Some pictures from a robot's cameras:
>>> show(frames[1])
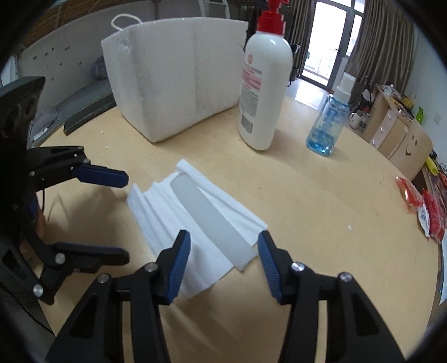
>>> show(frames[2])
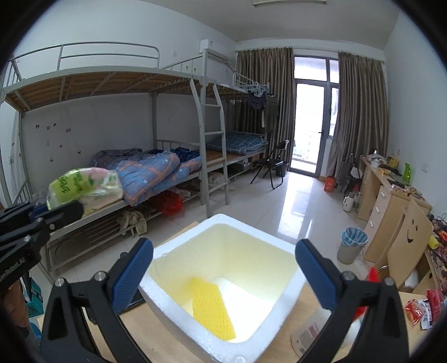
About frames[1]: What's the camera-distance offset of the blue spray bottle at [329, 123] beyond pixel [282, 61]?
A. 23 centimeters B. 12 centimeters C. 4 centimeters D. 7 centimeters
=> D. 7 centimeters
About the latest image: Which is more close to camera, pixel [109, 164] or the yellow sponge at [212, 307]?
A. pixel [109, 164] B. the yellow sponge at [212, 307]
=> B. the yellow sponge at [212, 307]
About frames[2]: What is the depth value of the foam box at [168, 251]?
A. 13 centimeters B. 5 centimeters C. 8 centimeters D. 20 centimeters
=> D. 20 centimeters
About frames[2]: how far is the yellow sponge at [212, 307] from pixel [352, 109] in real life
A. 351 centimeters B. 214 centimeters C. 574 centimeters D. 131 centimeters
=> A. 351 centimeters
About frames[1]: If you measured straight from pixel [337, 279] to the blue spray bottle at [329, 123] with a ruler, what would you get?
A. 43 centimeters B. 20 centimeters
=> B. 20 centimeters
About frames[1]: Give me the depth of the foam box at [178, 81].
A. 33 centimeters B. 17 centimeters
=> B. 17 centimeters
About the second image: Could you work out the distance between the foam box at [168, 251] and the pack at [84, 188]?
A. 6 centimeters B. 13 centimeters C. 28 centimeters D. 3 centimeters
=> B. 13 centimeters
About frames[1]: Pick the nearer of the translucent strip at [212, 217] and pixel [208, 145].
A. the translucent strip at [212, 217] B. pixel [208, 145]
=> A. the translucent strip at [212, 217]
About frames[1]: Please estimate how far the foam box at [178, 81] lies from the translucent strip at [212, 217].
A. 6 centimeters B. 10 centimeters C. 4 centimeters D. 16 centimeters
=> D. 16 centimeters
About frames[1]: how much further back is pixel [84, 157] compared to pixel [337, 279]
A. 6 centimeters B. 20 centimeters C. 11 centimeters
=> A. 6 centimeters
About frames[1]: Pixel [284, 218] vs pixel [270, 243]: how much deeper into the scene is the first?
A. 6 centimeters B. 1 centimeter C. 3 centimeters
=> A. 6 centimeters
